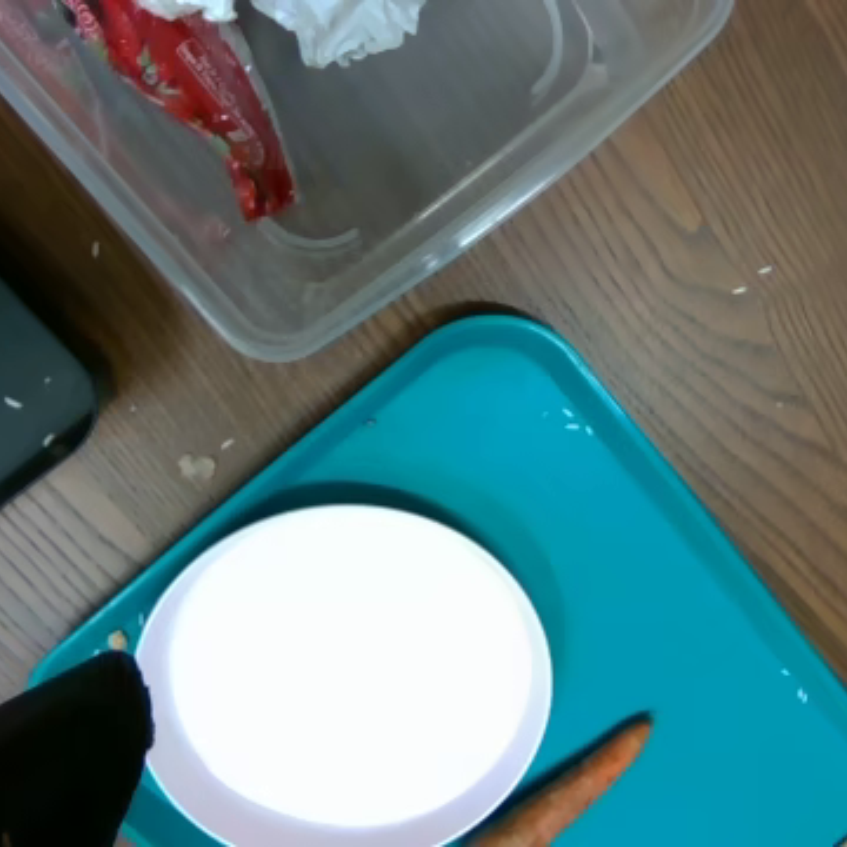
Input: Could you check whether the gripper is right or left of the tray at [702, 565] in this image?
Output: left
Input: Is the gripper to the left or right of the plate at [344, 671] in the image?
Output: right
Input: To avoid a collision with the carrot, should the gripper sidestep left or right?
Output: left
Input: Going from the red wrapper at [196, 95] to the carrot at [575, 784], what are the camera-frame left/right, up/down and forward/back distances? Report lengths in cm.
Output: 14.0 cm right, 29.4 cm down, 12.0 cm forward
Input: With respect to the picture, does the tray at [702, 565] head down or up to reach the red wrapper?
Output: up
